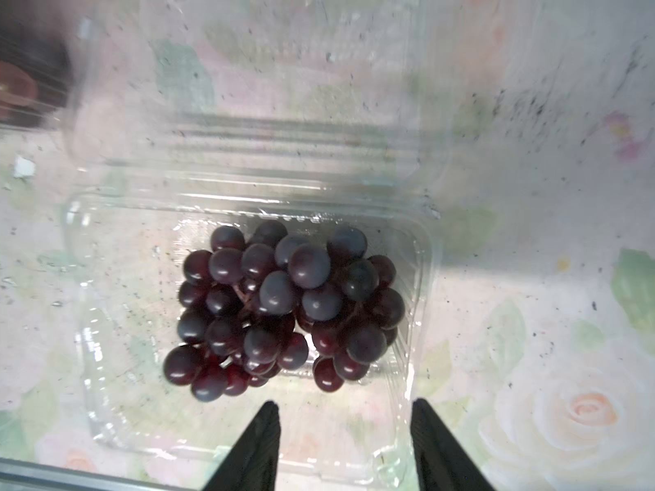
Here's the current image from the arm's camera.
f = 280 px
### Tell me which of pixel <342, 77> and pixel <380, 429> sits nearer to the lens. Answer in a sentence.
Of pixel <342, 77> and pixel <380, 429>, the camera is closer to pixel <342, 77>.

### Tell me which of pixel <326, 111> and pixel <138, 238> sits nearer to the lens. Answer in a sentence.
Of pixel <326, 111> and pixel <138, 238>, the camera is closer to pixel <326, 111>.

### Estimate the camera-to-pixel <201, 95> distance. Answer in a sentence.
Relative to the camera, pixel <201, 95> sits at a depth of 0.171m.

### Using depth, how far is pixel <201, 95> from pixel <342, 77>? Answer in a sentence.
The Euclidean distance from pixel <201, 95> to pixel <342, 77> measures 0.085m.

